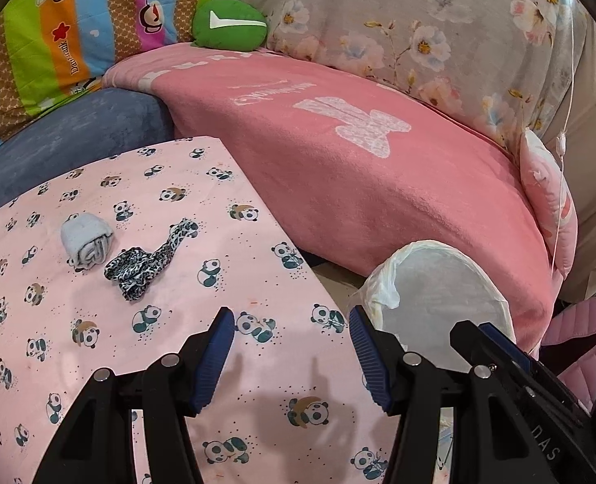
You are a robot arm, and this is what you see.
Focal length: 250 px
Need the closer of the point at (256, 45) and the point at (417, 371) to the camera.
Going with the point at (417, 371).
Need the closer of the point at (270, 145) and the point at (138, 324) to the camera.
Going with the point at (138, 324).
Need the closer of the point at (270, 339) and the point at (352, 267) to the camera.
Going with the point at (270, 339).
